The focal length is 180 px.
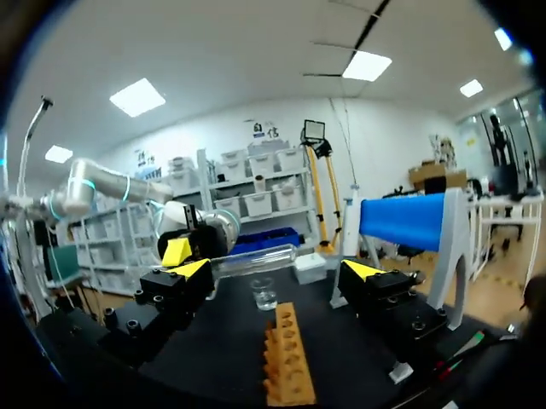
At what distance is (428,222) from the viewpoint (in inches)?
6.42

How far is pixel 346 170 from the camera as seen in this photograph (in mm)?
2544

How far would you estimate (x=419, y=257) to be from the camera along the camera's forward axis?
5.745ft

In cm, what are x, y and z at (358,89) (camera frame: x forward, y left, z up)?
(238.3, -137.4, 183.9)

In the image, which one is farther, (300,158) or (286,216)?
(286,216)

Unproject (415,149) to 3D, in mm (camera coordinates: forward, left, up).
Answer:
(2711, -2761, 998)

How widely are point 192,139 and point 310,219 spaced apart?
6.853 feet

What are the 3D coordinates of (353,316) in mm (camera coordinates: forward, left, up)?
(329, -180, -275)

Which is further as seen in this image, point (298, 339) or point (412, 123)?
point (412, 123)

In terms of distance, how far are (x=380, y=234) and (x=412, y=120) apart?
4.07m

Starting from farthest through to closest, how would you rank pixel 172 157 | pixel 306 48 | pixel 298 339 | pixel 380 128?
1. pixel 380 128
2. pixel 172 157
3. pixel 306 48
4. pixel 298 339

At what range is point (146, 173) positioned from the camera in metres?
2.30

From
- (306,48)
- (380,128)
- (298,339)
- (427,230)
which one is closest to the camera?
(427,230)

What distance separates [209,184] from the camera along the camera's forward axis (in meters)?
1.90

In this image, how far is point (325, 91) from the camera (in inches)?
95.70

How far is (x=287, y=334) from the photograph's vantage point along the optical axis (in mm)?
234

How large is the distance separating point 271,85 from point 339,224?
204.5 centimetres

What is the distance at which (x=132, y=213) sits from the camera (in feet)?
6.87

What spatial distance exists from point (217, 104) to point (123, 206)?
6.834 feet

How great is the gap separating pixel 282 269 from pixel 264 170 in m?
1.38

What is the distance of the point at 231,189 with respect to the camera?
229.4 cm

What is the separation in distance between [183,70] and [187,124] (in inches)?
43.36

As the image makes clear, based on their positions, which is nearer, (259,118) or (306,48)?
(306,48)
